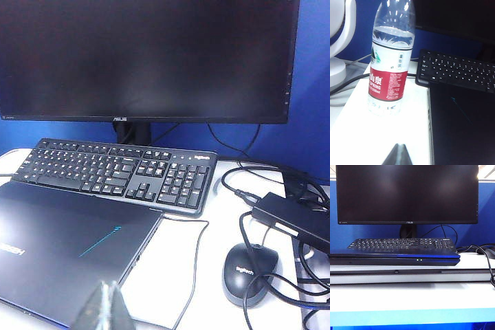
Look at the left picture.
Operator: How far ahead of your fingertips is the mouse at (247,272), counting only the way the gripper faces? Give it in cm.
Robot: 19.3 cm
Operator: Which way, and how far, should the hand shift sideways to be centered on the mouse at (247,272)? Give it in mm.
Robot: Right: 138 mm
